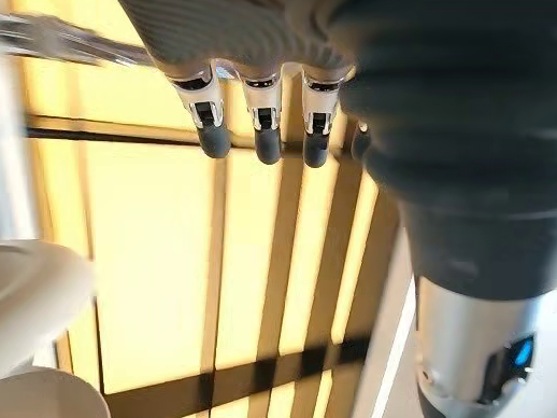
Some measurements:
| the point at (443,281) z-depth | 6.3 centimetres |
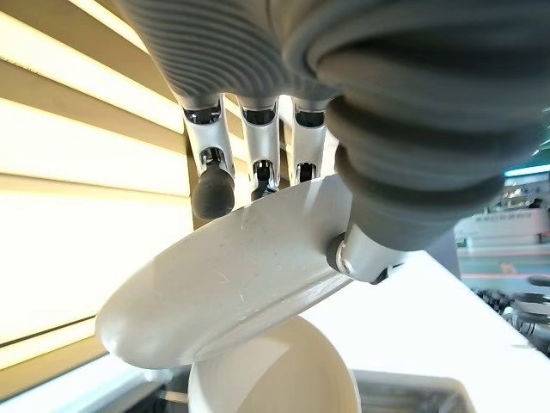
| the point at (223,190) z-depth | 12.9 centimetres |
